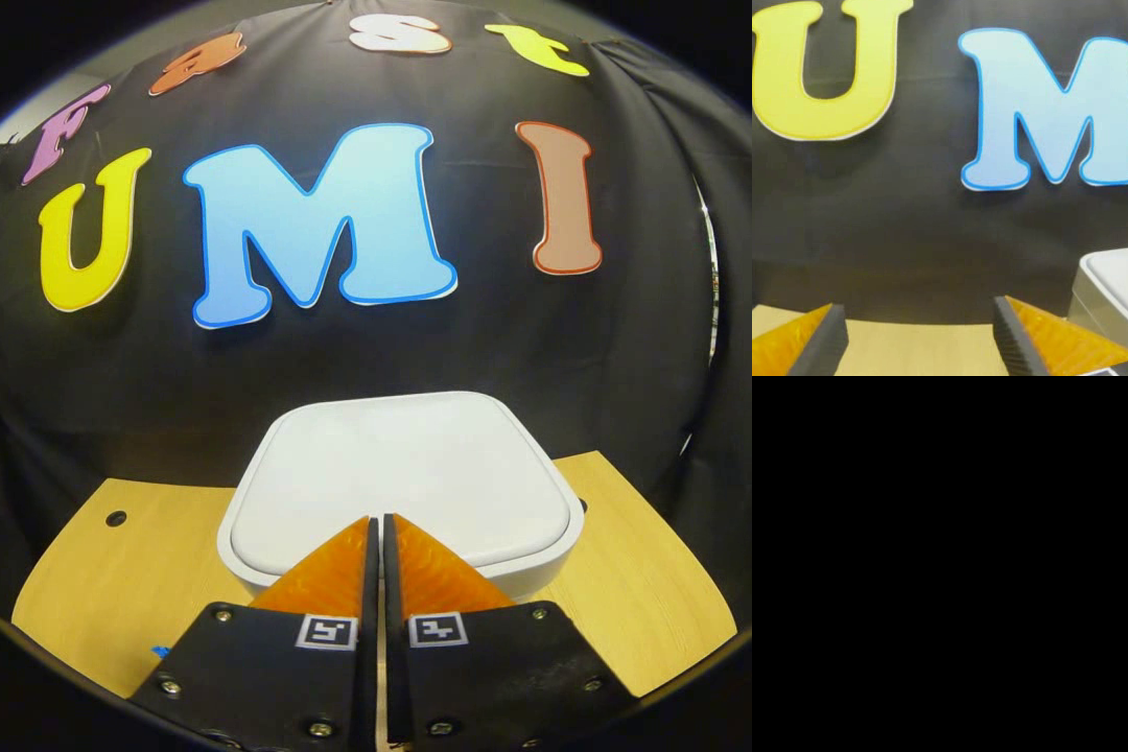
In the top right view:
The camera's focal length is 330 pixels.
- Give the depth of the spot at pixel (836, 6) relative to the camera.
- 52.1 cm.
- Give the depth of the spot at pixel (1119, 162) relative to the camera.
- 55.3 cm.
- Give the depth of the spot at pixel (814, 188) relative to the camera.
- 56.6 cm.
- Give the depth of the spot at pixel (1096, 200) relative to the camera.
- 56.3 cm.
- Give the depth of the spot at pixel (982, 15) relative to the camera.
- 53.2 cm.
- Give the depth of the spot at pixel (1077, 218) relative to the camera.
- 56.8 cm.
